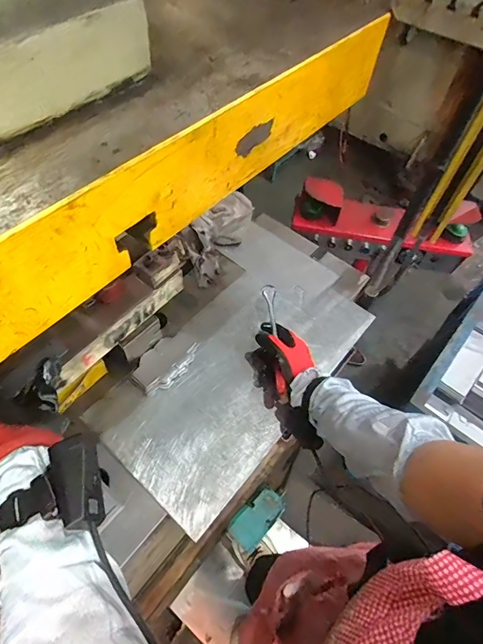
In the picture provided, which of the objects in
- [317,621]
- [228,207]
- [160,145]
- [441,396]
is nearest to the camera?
[160,145]

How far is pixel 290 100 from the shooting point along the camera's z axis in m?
0.362

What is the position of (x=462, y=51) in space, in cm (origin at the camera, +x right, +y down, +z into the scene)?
(122.2, -150.1, 216.3)

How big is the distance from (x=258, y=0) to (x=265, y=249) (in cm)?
45.4

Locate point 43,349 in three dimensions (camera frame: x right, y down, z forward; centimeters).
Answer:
(-27.7, 3.8, 54.7)

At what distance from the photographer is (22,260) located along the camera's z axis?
232 millimetres

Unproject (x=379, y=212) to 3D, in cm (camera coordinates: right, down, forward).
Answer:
(43.5, -34.7, 124.7)

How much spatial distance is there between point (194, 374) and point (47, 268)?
0.445 meters

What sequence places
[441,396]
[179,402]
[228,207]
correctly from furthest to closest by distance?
[441,396] > [228,207] > [179,402]

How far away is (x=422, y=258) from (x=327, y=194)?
1.314ft

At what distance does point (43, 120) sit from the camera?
26.5 cm

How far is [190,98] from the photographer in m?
0.301

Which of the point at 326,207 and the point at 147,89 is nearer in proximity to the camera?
the point at 147,89

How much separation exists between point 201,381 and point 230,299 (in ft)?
0.615

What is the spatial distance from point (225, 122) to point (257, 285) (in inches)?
20.12

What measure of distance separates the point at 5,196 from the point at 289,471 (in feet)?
4.285

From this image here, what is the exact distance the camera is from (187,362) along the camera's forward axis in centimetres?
68.2

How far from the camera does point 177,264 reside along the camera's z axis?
24.72 inches

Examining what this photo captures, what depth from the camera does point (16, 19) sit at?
22.4 centimetres

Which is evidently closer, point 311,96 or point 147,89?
point 147,89

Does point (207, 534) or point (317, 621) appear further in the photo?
point (207, 534)

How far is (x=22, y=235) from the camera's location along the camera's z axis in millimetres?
224

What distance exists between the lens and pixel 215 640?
45.39 inches
